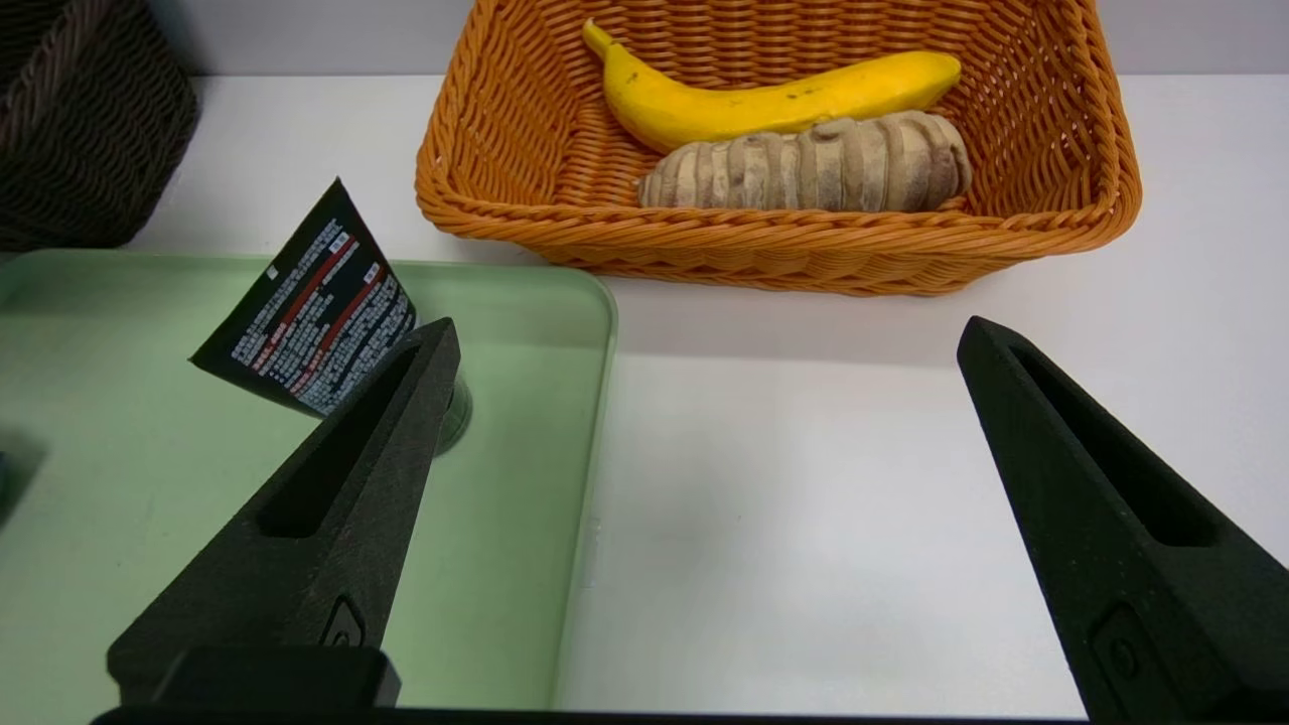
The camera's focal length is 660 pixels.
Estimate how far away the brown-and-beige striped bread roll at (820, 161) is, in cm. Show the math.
Actual size ≈ 13.6 cm
Edge pixels: (661, 161), (968, 161)
Apparent size = 968 − 661 = 307 px
Depth = focal length × actual size ÷ apparent size = 660 × 13.6 ÷ 307 = 29.2 cm
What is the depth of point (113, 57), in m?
0.368
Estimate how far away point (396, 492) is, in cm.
8.9
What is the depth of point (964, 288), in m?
0.340
